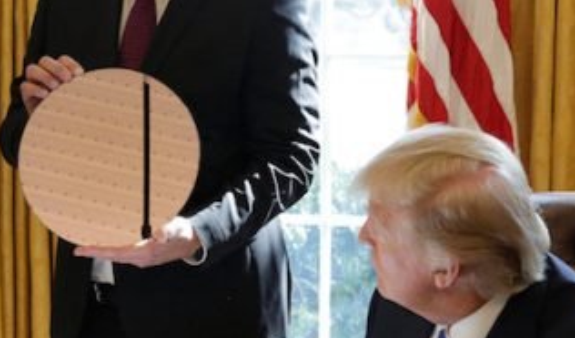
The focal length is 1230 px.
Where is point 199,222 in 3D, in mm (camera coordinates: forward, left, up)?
(1771, 127, -77)

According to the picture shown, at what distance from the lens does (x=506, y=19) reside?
2771 millimetres

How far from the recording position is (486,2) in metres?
2.75

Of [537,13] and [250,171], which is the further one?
[537,13]

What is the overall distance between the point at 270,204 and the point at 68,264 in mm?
379

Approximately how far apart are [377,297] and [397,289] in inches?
9.6

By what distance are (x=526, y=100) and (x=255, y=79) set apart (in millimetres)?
1117

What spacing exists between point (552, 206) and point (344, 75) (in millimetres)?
1577

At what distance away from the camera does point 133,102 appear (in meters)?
1.57

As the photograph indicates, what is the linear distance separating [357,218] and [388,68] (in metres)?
0.43

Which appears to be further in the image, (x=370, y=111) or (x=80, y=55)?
(x=370, y=111)

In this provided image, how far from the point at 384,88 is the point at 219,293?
1.48m

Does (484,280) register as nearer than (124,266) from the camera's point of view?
Yes

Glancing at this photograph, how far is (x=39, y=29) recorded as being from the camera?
85.5 inches

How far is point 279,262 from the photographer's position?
214cm

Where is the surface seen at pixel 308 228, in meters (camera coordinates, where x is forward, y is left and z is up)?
(3.46, -0.06, -0.17)

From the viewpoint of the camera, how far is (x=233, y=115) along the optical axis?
2.03 meters

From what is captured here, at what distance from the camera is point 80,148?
1.60 metres

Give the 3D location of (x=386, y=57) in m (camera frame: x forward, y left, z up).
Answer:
(3.37, -0.27, 0.31)

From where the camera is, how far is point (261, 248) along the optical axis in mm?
2077

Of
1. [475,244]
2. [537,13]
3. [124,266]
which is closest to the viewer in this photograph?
[475,244]

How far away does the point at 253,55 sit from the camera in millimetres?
2037

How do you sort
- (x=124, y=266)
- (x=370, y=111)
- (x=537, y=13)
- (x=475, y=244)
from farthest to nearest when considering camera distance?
(x=370, y=111) > (x=537, y=13) > (x=124, y=266) > (x=475, y=244)
